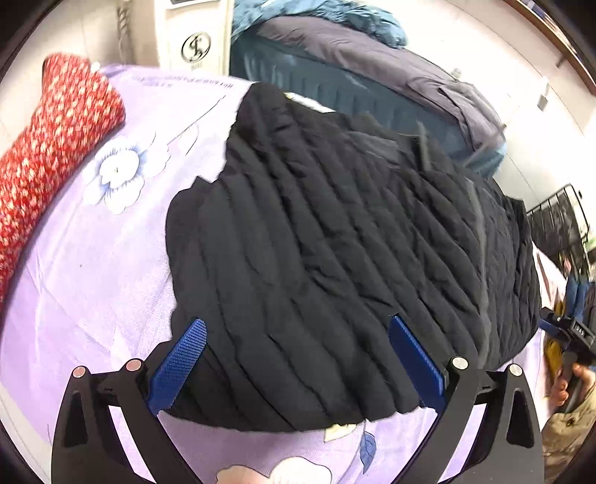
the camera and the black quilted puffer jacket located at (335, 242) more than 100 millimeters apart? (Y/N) Y.
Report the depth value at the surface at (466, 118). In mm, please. ~497 millimeters.
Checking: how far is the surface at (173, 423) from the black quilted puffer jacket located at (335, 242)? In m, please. ~0.231 meters.
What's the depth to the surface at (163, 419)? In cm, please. ~14.3 centimeters.
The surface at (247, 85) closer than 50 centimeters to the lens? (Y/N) Y.
